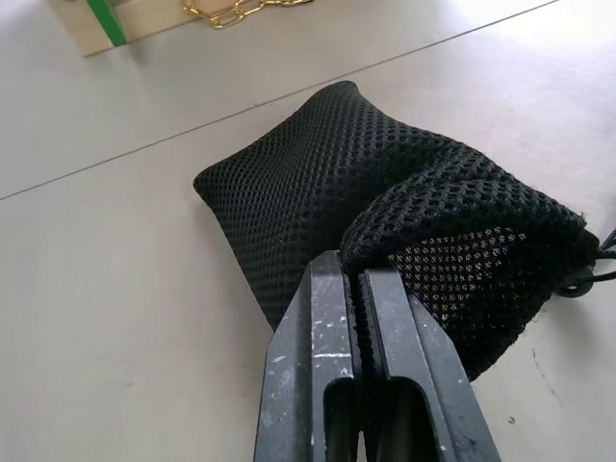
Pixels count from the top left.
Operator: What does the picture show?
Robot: A gripper pinching a black mesh pouch on a pale surface, with a gold-coloured chain near the top edge.
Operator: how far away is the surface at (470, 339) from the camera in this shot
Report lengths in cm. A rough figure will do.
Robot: 10
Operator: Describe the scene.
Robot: A grey two-fingered gripper is holding part of a black mesh pouch on a pale, smooth surface with a thin seam running across it. A black cord shows at the right edge. At the top left there is a gold-coloured chain beside a light wooden piece with a green stripe.
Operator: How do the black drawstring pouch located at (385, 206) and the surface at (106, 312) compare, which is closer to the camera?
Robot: black drawstring pouch located at (385, 206)
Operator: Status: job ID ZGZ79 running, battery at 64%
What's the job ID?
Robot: ZGZ79
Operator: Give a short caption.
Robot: Gripper pinching a black mesh pouch
